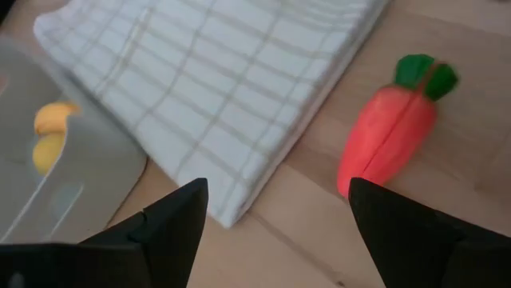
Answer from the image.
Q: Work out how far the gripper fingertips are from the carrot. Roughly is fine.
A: 3 inches
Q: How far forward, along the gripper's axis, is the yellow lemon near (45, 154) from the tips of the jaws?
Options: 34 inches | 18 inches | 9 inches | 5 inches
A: 5 inches
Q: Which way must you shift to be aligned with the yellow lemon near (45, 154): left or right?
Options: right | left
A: left
